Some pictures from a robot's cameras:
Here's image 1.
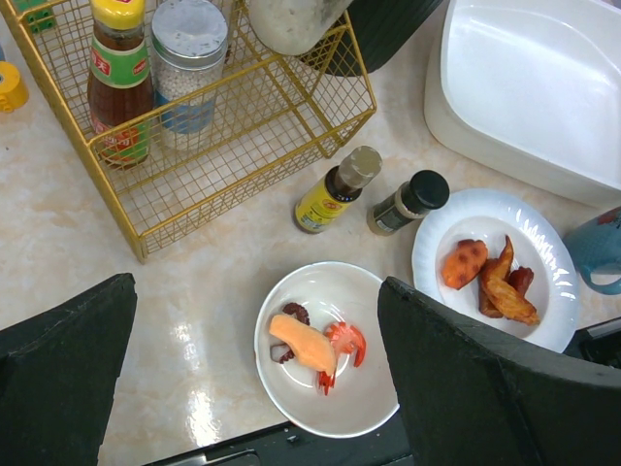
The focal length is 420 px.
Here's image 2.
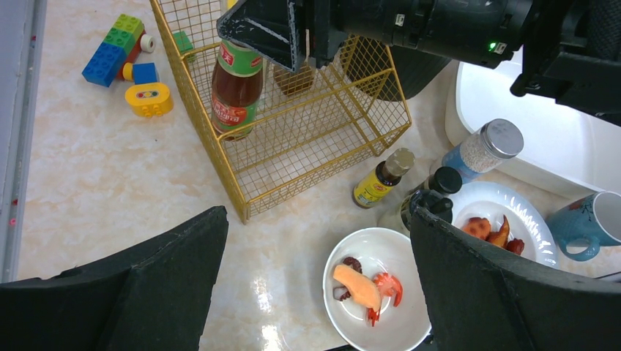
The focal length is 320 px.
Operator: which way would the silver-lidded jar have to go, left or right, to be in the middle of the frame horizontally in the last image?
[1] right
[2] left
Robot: 2
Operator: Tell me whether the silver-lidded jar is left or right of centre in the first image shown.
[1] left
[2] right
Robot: 1
